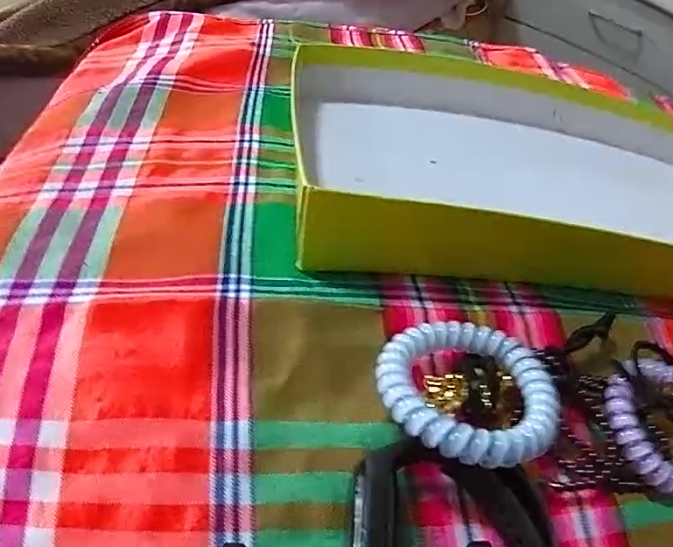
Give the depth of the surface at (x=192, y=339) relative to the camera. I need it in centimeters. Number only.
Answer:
15.8
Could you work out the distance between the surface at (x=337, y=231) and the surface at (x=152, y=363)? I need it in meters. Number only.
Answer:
0.071
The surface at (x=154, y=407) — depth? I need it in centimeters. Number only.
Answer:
13.9
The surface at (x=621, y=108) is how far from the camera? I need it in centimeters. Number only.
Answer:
30.5
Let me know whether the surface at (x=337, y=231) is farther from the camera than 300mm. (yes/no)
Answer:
No
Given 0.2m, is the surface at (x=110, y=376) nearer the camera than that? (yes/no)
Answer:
Yes
